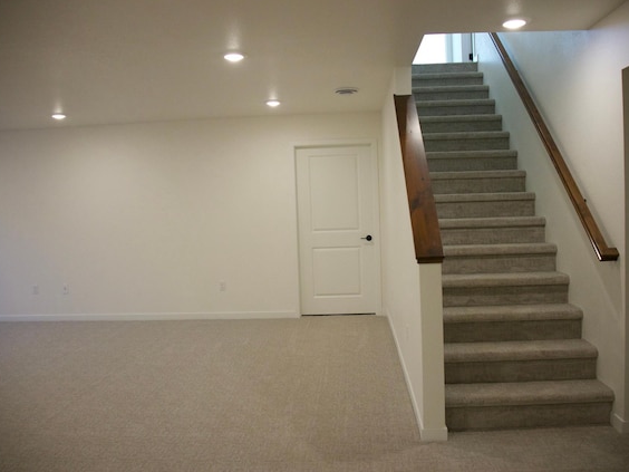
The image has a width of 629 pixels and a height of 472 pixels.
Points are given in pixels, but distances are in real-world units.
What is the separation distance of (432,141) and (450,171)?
0.37 metres

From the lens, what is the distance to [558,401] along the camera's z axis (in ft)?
8.74

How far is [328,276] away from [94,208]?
285 centimetres

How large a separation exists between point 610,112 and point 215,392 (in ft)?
9.87

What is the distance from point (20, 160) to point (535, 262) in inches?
224

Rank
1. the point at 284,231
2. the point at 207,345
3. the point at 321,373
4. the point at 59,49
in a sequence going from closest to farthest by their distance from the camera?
the point at 59,49 → the point at 321,373 → the point at 207,345 → the point at 284,231

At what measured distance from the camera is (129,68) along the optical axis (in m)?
3.45

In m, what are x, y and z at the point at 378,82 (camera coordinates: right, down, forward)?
(0.53, -1.26, 3.99)

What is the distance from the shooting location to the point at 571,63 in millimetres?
3104

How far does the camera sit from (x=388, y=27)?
2751 millimetres

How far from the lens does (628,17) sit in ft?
8.09

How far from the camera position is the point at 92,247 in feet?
19.0

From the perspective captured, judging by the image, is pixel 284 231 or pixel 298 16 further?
pixel 284 231

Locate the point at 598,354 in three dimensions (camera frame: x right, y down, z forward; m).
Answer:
(1.64, 0.68, 2.81)

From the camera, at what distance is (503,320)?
3037mm

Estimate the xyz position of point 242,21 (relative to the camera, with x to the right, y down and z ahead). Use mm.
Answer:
(-386, -1150, 2635)

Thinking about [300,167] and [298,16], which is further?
[300,167]

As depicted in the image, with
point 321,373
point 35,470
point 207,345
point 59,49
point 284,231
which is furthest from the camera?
point 284,231

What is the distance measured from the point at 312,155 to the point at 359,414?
3.20 meters

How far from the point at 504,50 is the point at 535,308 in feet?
8.04

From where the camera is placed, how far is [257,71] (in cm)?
361

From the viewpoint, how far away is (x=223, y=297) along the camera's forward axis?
18.3 ft
